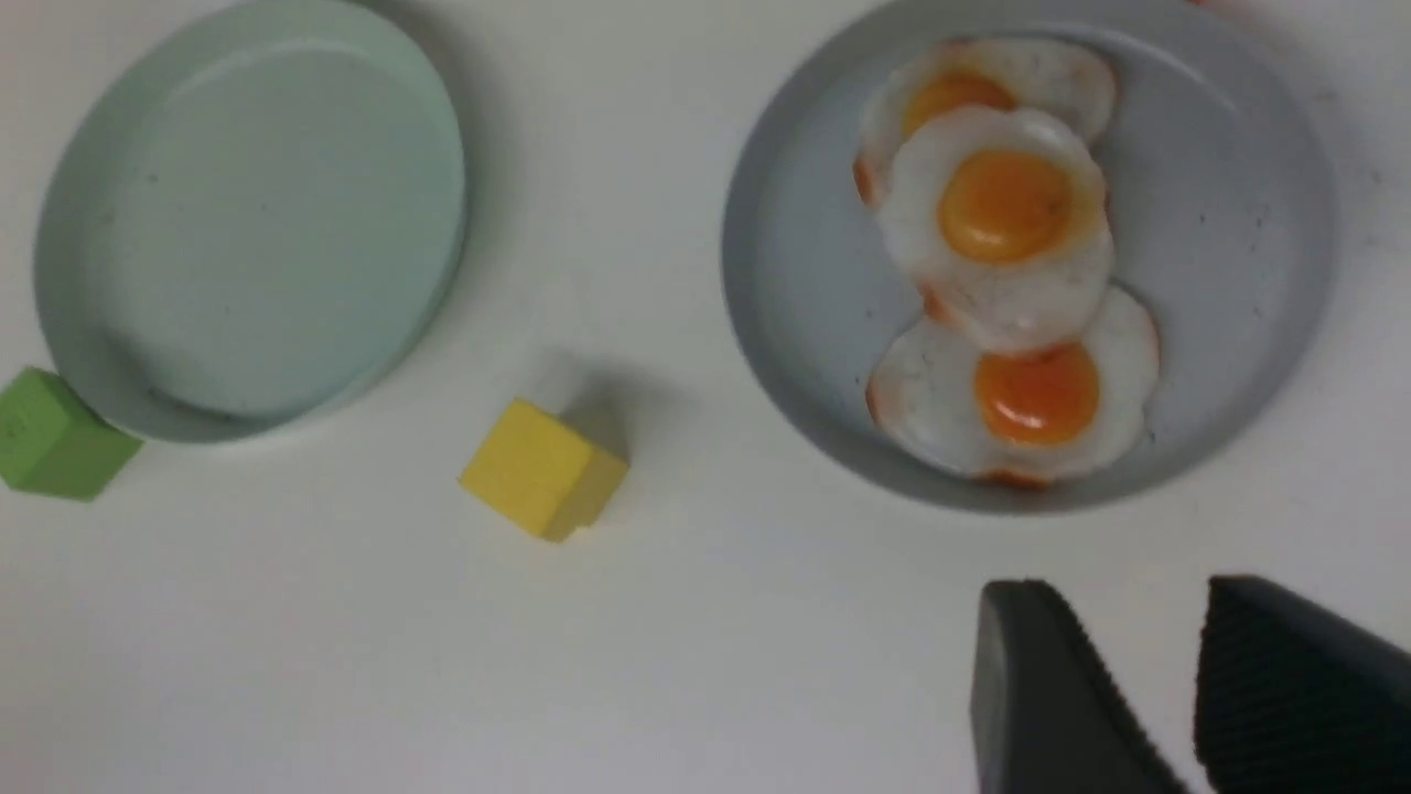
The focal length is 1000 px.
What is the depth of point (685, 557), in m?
0.334
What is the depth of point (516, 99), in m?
0.391
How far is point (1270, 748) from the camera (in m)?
0.105
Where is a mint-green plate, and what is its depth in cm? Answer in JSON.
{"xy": [251, 224], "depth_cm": 40.4}
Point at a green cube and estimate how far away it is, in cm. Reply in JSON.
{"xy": [66, 450], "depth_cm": 36.8}
